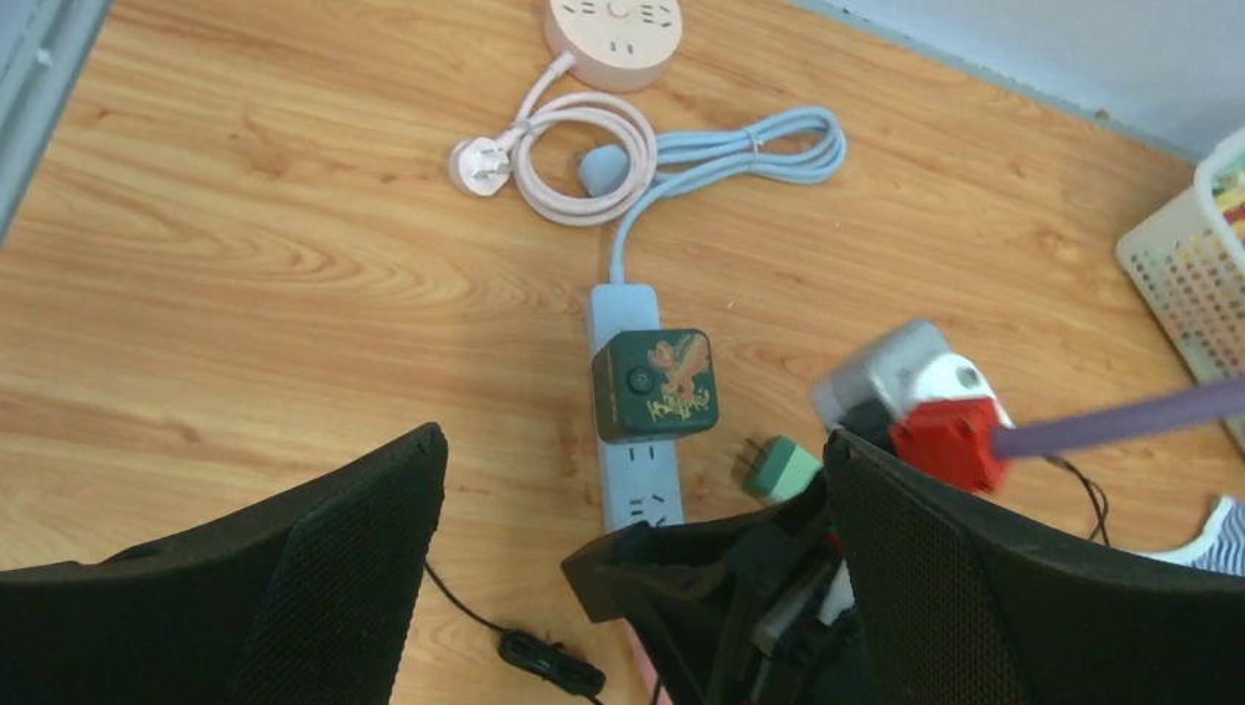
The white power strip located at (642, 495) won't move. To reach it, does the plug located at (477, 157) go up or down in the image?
down
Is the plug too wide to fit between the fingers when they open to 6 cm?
No
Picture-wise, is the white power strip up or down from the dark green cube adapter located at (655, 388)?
down
